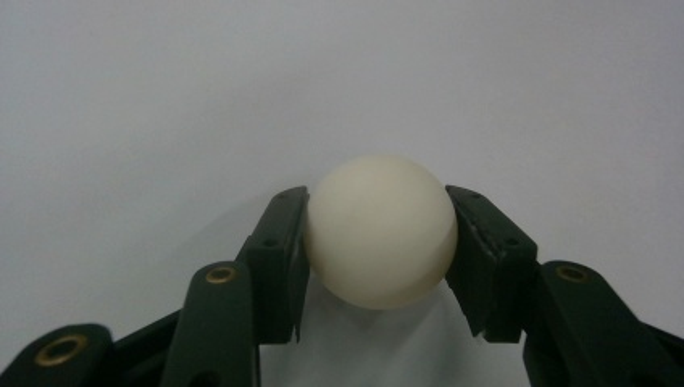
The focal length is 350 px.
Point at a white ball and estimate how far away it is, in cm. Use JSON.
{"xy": [381, 234], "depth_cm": 7.0}
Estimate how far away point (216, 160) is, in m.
0.129
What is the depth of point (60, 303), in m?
0.099
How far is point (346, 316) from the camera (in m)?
0.106
